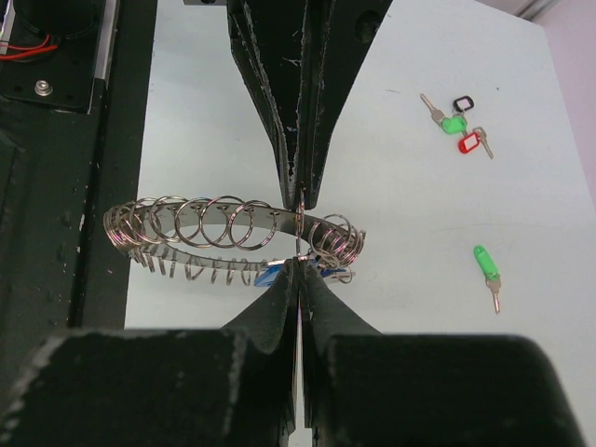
<question>Could you check if pixel (x=180, y=33) is closer to the camera than 30 centimetres? Yes or no?</question>
<answer>No.</answer>
<question>How far away from the viewer does pixel (x=460, y=225) sit in centimetres? Number only.</question>
<answer>48.1</answer>
<question>please estimate depth for pixel (x=520, y=333)
Give it in centimetres. Number only.</question>
<answer>46.5</answer>
<question>From the camera, how far is pixel (x=463, y=264) in centimetres? Number only.</question>
<answer>46.4</answer>
<question>Of the two, pixel (x=384, y=43) and pixel (x=62, y=65), which is closest to the camera?</question>
<answer>pixel (x=62, y=65)</answer>
